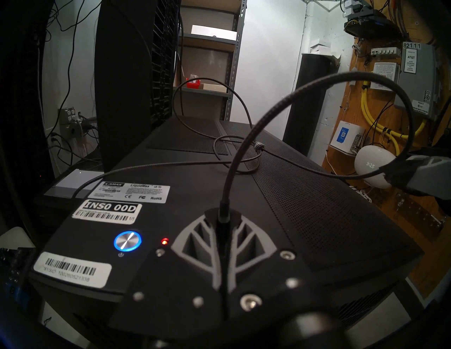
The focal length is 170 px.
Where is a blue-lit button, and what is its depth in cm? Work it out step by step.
Position in the image: (127, 241)
Endpoints: (114, 245), (141, 237)
Size in pixels = √((141 - 114)² + (245 - 237)²) = 28 px
Real size ≈ 1.8 cm
Distance from the camera = focal length × real size / size in pixels = 170 × 1.8 / 28 = 10.9 cm
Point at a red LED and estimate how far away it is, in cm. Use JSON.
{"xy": [165, 241], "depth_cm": 11.2}
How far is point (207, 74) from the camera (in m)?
1.491
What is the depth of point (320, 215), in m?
0.165
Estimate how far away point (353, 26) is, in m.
0.781
